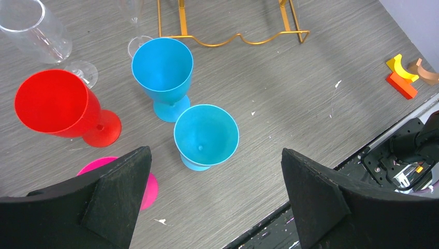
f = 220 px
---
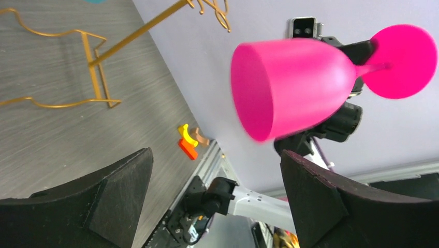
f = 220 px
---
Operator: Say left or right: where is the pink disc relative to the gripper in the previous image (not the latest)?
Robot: left
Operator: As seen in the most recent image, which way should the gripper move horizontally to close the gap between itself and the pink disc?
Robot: right
